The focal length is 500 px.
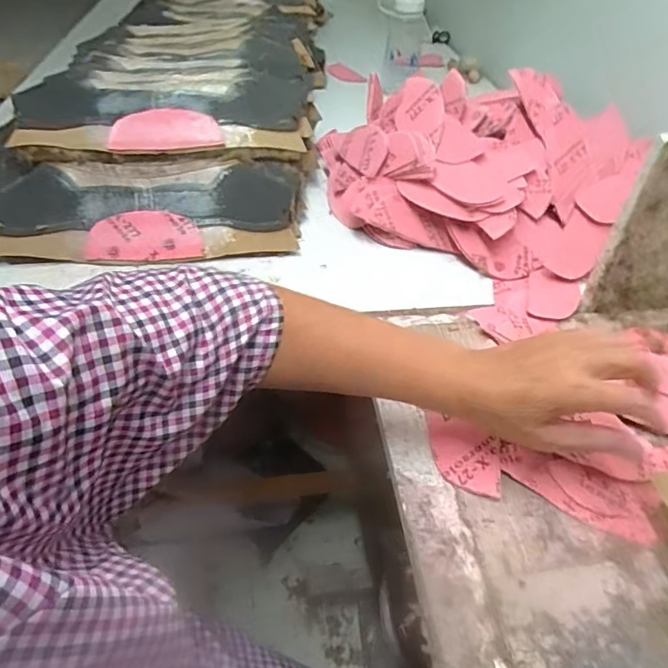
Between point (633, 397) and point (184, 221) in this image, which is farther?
point (184, 221)

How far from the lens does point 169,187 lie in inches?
23.49

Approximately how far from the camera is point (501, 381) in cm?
35.3

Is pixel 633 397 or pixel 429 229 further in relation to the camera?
pixel 429 229

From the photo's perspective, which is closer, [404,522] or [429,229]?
[404,522]

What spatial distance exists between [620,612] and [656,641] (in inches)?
0.92

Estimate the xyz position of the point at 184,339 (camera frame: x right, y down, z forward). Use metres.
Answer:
(-0.094, 0.004, 0.313)

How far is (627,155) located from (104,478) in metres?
0.759

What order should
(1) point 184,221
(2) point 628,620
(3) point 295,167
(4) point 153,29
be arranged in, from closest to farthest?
(2) point 628,620
(1) point 184,221
(3) point 295,167
(4) point 153,29

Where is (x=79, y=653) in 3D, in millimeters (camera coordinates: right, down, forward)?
(-109, 137, 213)

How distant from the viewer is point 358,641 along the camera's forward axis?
902mm

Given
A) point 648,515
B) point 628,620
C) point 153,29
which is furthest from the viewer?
point 153,29

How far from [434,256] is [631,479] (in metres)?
0.338

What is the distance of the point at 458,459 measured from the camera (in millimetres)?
408

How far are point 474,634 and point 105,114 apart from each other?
67.1cm

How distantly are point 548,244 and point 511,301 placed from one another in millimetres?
99

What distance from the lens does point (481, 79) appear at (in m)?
1.145

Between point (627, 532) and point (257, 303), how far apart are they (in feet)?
1.046

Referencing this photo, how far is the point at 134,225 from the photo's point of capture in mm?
583

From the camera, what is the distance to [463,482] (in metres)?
0.397

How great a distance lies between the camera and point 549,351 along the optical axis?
0.348m

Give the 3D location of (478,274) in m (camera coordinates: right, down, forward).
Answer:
(0.175, -0.071, 0.599)

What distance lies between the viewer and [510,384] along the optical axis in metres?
0.348
